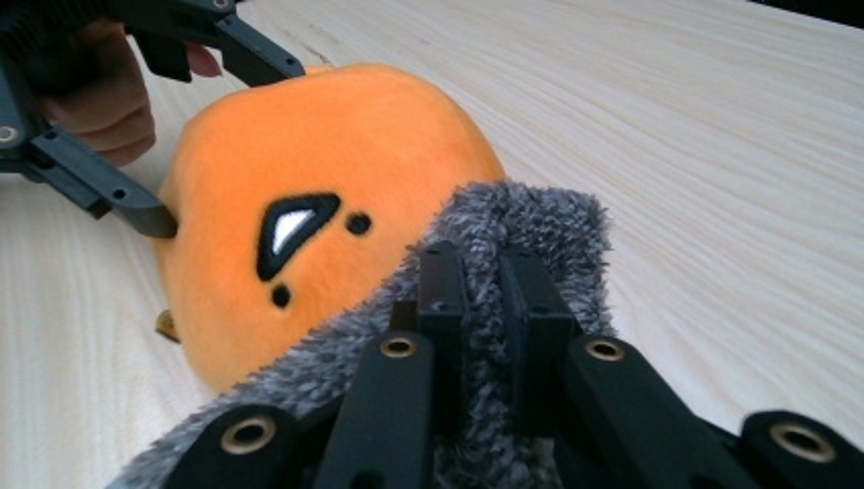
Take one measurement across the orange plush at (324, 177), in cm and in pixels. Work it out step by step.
True size ≈ 11.0 cm
Endpoints: (166, 282), (447, 97)
Size in the image = √((447 - 166)² + (282 - 97)²) = 336 px
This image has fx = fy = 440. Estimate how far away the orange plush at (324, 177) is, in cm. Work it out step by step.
Distance from the camera = focal length × true size / size in the image = 440 × 11.0 / 336 = 14.4 cm
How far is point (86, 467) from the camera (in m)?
0.160
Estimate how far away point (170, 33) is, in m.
0.166
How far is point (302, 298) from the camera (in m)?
0.124
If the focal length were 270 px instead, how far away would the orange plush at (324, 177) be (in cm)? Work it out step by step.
Distance from the camera = focal length × true size / size in the image = 270 × 11.0 / 336 = 8.8 cm
